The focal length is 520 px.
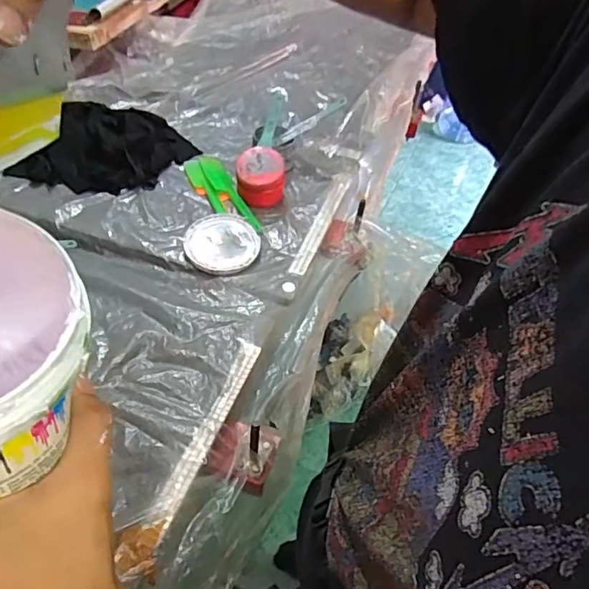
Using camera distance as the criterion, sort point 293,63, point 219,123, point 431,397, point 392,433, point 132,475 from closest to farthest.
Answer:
point 431,397, point 392,433, point 132,475, point 219,123, point 293,63

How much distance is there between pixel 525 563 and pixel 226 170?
1.01 m

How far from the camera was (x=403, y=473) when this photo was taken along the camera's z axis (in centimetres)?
29.3

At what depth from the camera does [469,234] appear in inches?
12.30

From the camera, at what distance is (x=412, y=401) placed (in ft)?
1.08

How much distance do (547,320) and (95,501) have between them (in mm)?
218

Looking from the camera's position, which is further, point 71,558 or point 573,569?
point 71,558

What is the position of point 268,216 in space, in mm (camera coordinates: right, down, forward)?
(-51, -140, 1011)

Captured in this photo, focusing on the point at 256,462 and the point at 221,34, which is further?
the point at 221,34

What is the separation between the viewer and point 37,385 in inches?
7.18

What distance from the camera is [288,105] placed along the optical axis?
130.0 centimetres

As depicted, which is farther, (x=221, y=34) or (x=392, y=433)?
(x=221, y=34)

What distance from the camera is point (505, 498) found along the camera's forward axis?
0.679ft

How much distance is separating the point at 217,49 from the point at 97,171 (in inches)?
26.46

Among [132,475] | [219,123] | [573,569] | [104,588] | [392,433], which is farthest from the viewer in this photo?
[219,123]

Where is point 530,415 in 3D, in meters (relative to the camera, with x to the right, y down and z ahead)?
(0.096, 0.051, 0.215)

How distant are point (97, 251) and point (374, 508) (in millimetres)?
759

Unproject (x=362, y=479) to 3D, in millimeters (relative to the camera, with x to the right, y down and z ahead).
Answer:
(47, 131, 356)

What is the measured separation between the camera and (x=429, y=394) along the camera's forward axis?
312 millimetres

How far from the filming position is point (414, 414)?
324 millimetres

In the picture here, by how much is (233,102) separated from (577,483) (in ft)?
4.08

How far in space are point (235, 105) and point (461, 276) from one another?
3.542ft

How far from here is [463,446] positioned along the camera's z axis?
25.3 centimetres
